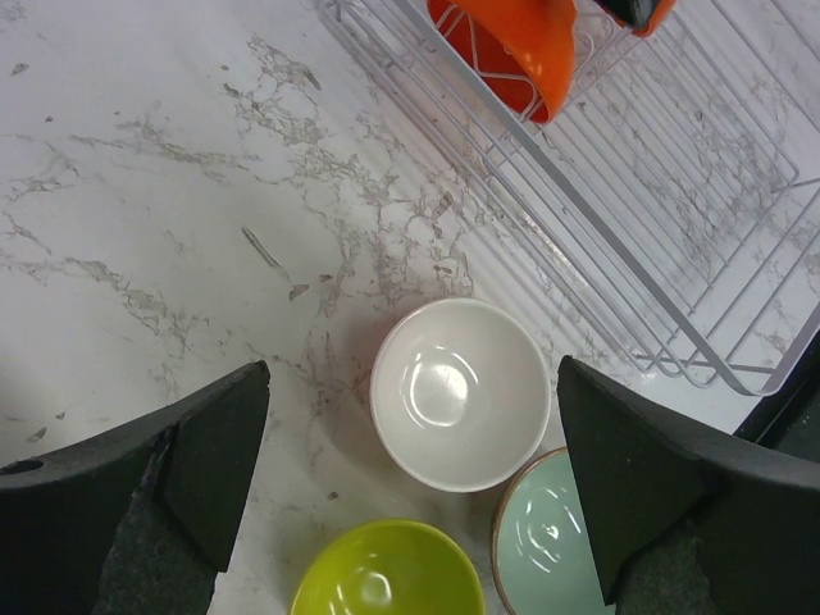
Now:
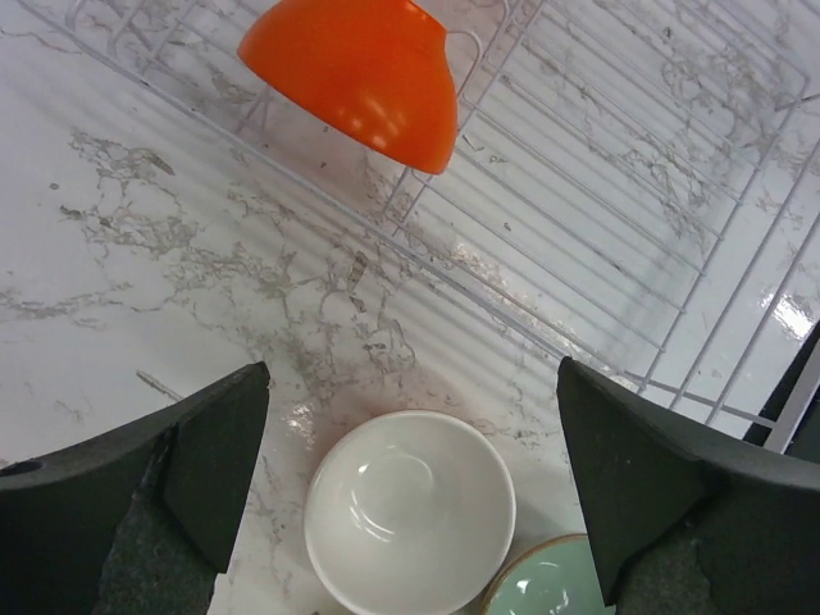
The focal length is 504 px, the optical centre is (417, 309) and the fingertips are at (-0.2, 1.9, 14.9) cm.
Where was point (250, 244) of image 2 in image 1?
[364, 158]
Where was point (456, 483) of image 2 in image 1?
[494, 391]
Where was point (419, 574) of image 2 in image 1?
[452, 458]
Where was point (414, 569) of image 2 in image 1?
[447, 454]
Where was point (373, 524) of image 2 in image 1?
[414, 413]
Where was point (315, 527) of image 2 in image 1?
[378, 391]
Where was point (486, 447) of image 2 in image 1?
[532, 347]
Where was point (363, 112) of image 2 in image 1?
[519, 48]
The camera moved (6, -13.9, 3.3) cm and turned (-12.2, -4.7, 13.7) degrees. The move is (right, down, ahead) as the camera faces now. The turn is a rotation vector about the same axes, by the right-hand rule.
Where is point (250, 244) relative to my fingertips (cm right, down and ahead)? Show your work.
Same point in image 1: (364, 158)
Lens distortion: small
Without the rotation = (364, 158) rotated by (12.2, 4.7, -13.7) degrees = (352, 48)
Shift in y = 48 - 244 = -196 px
Pixels from centre = 48 - 309 = -261 px
Depth = (focal length * move down - pixels from centre * move ahead) / shift = (504 * (-13.9) - (-261) * 3.3) / (-196) = (-7005.6 - (-861.3)) / (-196) = -6144.3 / (-196) = 31.3 cm
Right of the camera = (x - centre x) * depth / focal length = (250 - 417) * 31.3 / 504 = -10.4 cm
Down from the camera = (y - centre y) * depth / focal length = (244 - 309) * 31.3 / 504 = -4.0 cm
From the fingertips = (right, down, depth) - fingertips = (-10.4, -4.0, 31.3) - (-0.2, 1.9, 14.9) = (-10.2, -5.9, 16.4) cm
Between the fingers? no
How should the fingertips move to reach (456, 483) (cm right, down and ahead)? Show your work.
Same point in image 1: (494, 391)
Lens distortion: small
Without the rotation = (494, 391) rotated by (12.2, 4.7, -13.7) degrees = (541, 259)
Shift in y = 259 - 483 = -224 px
Pixels from centre = 259 - 309 = -50 px
Depth = (focal length * move down - pixels from centre * move ahead) / shift = (504 * (-13.9) - (-50) * 3.3) / (-224) = (-7005.6 - (-165)) / (-224) = -6840.6 / (-224) = 30.5 cm
Right of the camera = (x - centre x) * depth / focal length = (456 - 417) * 30.5 / 504 = 2.4 cm
Down from the camera = (y - centre y) * depth / focal length = (483 - 309) * 30.5 / 504 = 10.5 cm
From the fingertips = (right, down, depth) - fingertips = (2.4, 10.5, 30.5) - (-0.2, 1.9, 14.9) = (2.6, 8.6, 15.6) cm
Between the fingers? no
